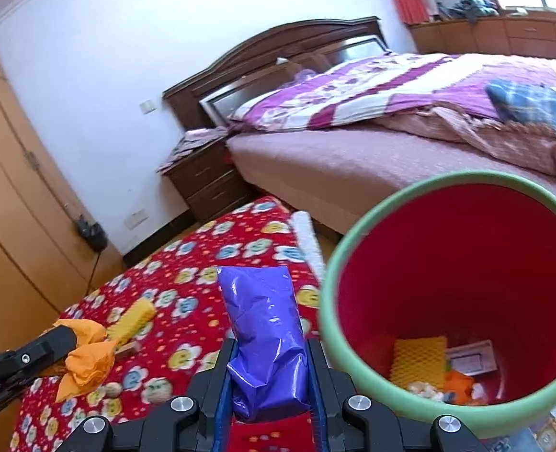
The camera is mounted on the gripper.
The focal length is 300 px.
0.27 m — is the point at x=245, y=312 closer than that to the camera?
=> yes
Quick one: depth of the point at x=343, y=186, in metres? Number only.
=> 0.847
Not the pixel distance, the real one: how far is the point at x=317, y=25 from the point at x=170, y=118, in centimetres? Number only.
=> 146.9
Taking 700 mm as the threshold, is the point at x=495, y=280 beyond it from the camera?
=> no
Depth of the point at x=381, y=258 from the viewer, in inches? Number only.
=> 11.6
